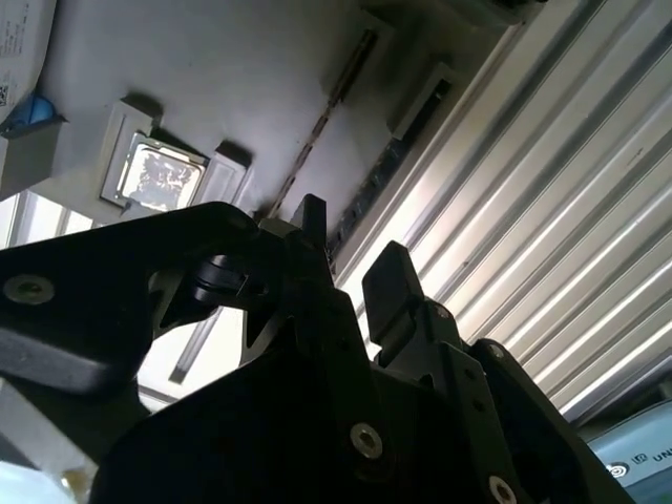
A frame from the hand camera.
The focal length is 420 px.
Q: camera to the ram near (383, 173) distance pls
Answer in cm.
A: 19.8
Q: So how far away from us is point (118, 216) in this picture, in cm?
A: 21.6
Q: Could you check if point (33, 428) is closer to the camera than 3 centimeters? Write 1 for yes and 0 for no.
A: 0
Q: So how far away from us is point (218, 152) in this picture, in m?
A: 0.195
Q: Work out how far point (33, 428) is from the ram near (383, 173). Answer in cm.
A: 16.6
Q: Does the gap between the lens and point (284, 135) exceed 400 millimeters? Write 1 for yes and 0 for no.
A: 0
